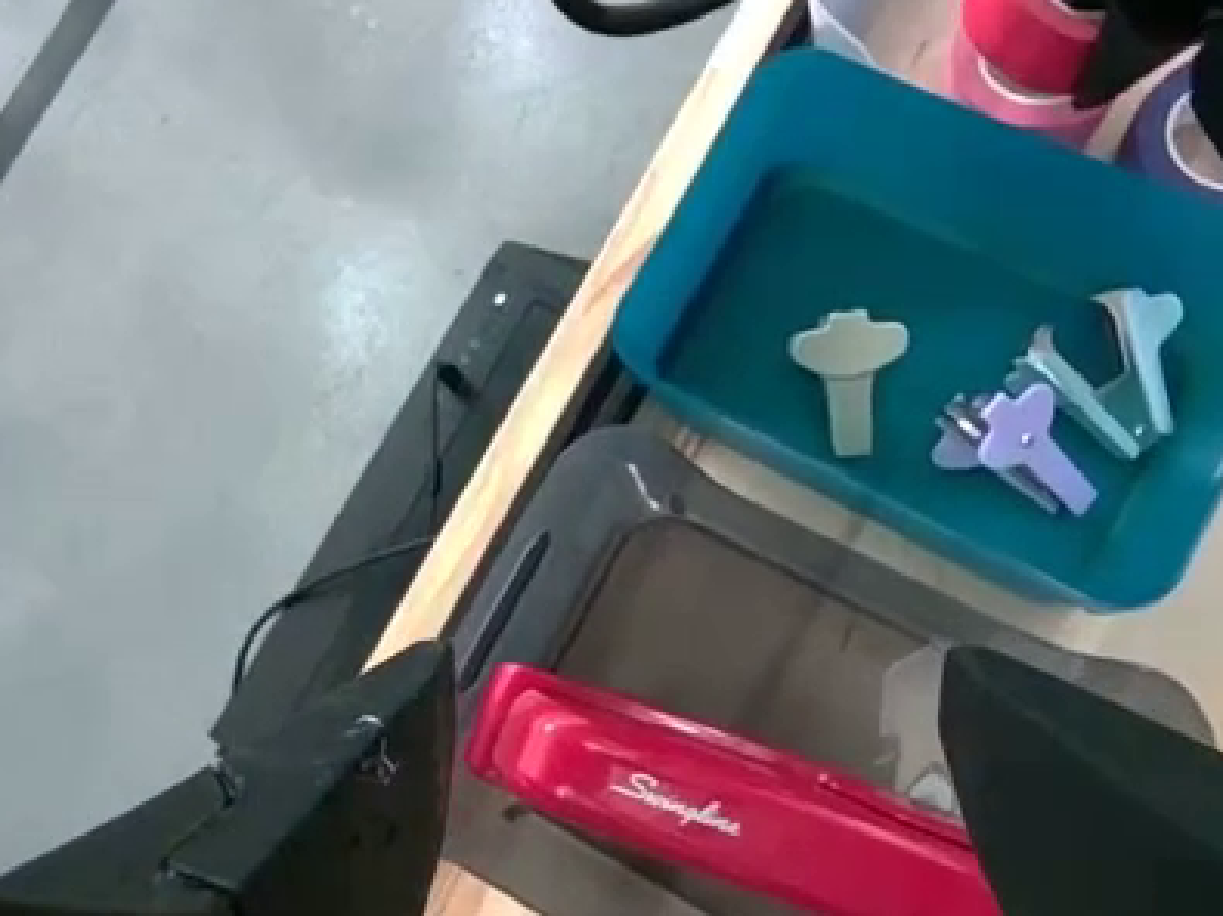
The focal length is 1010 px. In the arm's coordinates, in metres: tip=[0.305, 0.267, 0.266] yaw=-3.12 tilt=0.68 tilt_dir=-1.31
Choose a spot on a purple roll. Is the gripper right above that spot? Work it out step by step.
Purple roll: pixel (1168, 153)
Spot straight below the gripper: (775, 794)
Gap right in the picture ≈ 0.145 m
Gap up in the picture ≈ 0.212 m
Picture right, in the arm's axes = (cos(yaw), sin(yaw)) = (cos(-3.12), sin(-3.12)) = (-1.000, -0.022)
Picture up, in the arm's axes = (-sin(yaw), cos(yaw)) = (0.022, -1.000)
Move = gap right × picture right + gap up × picture up = 0.145 × (-1.000, -0.022) + 0.212 × (0.022, -1.000) = (-0.140, -0.215) m
Goal = tip + move = (0.305, 0.267) + (-0.140, -0.215) = (0.165, 0.052) m
Length of the move = √((-0.140)² + (-0.215)²) = 0.257 m
Lined up (within 0.02 m)? 0.257 ≥ 0.02, so no
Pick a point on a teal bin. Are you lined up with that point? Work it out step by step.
Teal bin: pixel (877, 202)
Spot straight below the gripper: (775, 794)
Gap right in the picture ≈ 0.049 m
Gap up in the picture ≈ 0.218 m
Picture right, in the arm's axes = (cos(yaw), sin(yaw)) = (cos(-3.12), sin(-3.12)) = (-1.000, -0.022)
Picture up, in the arm's axes = (-sin(yaw), cos(yaw)) = (0.022, -1.000)
Move = gap right × picture right + gap up × picture up = 0.049 × (-1.000, -0.022) + 0.218 × (0.022, -1.000) = (-0.044, -0.219) m
Goal = tip + move = (0.305, 0.267) + (-0.044, -0.219) = (0.261, 0.048) m
Length of the move = √((-0.044)² + (-0.219)²) = 0.223 m
Lined up (within 0.02 m)? 0.223 ≥ 0.02, so no
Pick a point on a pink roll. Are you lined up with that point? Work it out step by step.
Pink roll: pixel (1044, 112)
Spot straight below the gripper: (775, 794)
Gap right in the picture ≈ 0.104 m
Gap up in the picture ≈ 0.226 m
Picture right, in the arm's axes = (cos(yaw), sin(yaw)) = (cos(-3.12), sin(-3.12)) = (-1.000, -0.022)
Picture up, in the arm's axes = (-sin(yaw), cos(yaw)) = (0.022, -1.000)
Move = gap right × picture right + gap up × picture up = 0.104 × (-1.000, -0.022) + 0.226 × (0.022, -1.000) = (-0.099, -0.228) m
Goal = tip + move = (0.305, 0.267) + (-0.099, -0.228) = (0.206, 0.039) m
Length of the move = √((-0.099)² + (-0.228)²) = 0.249 m
Lined up (within 0.02 m)? 0.249 ≥ 0.02, so no
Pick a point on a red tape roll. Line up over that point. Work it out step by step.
Red tape roll: pixel (1029, 32)
Spot straight below the gripper: (775, 794)
Gap right in the picture ≈ 0.094 m
Gap up in the picture ≈ 0.233 m
Picture right, in the arm's axes = (cos(yaw), sin(yaw)) = (cos(-3.12), sin(-3.12)) = (-1.000, -0.022)
Picture up, in the arm's axes = (-sin(yaw), cos(yaw)) = (0.022, -1.000)
Move = gap right × picture right + gap up × picture up = 0.094 × (-1.000, -0.022) + 0.233 × (0.022, -1.000) = (-0.089, -0.235) m
Goal = tip + move = (0.305, 0.267) + (-0.089, -0.235) = (0.216, 0.032) m
Length of the move = √((-0.089)² + (-0.235)²) = 0.251 m
Lined up before moving (within 0.02 m)? 0.251 ≥ 0.02, so no
